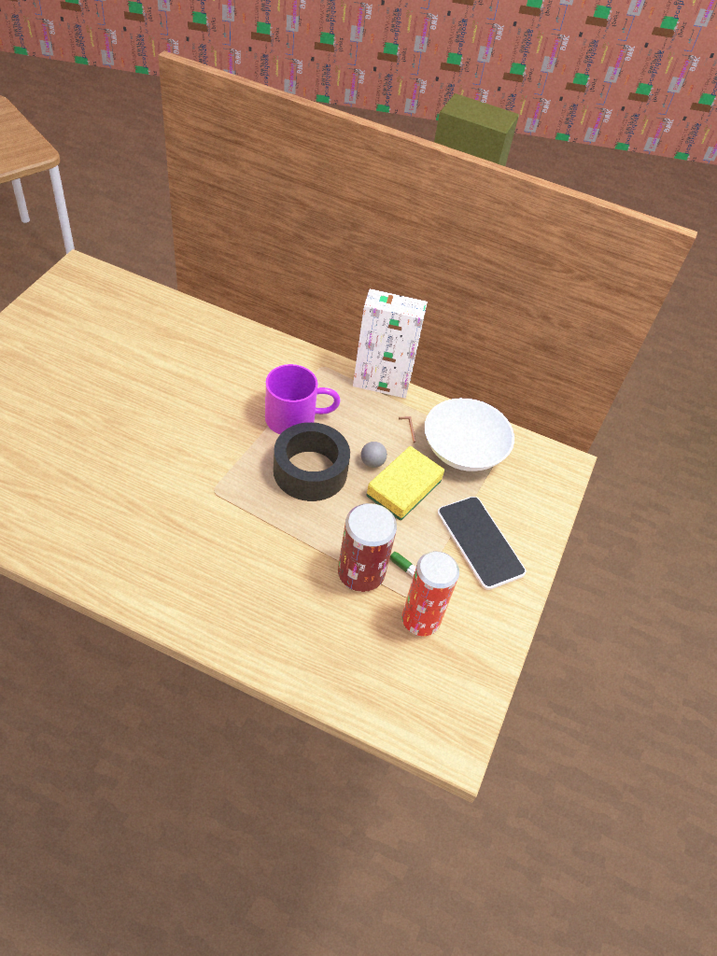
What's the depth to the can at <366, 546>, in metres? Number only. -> 1.05
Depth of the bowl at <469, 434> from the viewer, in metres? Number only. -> 1.33
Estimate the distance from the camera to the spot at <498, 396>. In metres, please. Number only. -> 1.79
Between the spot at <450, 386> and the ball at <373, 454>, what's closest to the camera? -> ball at <373, 454>
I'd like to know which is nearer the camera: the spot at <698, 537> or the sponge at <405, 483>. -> sponge at <405, 483>
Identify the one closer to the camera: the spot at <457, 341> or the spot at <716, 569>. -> spot at <457, 341>
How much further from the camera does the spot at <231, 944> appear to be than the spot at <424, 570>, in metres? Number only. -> 0.68
